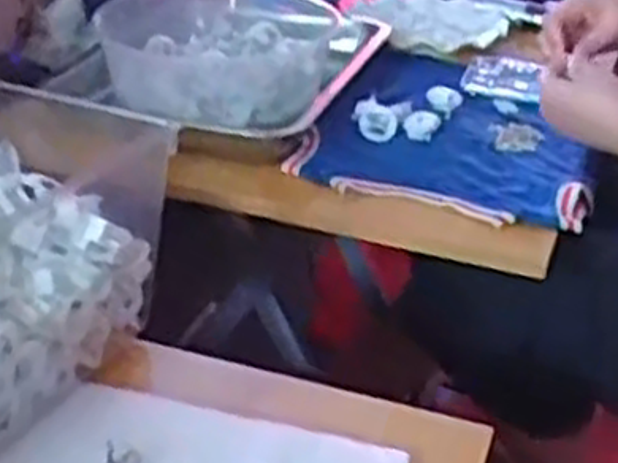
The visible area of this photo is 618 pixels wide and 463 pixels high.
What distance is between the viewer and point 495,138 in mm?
1107

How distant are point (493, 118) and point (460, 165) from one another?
0.384 ft

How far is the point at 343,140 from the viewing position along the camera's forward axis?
107.4 cm

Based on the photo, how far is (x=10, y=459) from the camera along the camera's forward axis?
0.629m

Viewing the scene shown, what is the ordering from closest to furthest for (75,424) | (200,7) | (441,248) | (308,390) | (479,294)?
(75,424) < (308,390) < (441,248) < (479,294) < (200,7)

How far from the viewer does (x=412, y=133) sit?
1.096 meters

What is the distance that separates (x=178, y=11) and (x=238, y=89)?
0.243 m

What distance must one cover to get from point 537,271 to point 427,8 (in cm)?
56.3

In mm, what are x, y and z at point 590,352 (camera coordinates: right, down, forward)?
(289, 125, 1174)

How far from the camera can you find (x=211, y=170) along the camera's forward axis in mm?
1000

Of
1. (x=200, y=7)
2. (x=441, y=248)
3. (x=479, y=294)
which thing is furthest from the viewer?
(x=200, y=7)

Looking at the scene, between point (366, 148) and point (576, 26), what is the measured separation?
0.242 metres

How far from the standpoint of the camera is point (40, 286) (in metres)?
0.678

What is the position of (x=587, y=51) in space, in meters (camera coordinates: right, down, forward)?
(0.278, -0.180, 1.133)

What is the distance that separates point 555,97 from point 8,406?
0.616 metres

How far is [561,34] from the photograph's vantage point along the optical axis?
3.537 ft

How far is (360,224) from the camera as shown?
0.968 meters

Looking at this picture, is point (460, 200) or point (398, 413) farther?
point (460, 200)

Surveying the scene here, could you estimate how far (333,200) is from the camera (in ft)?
3.241

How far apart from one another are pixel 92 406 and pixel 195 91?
475mm

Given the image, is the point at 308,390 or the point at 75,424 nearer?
the point at 75,424

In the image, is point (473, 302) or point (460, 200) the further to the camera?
point (473, 302)

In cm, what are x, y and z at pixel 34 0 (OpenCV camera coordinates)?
(-30.4, -25.5, 120.8)
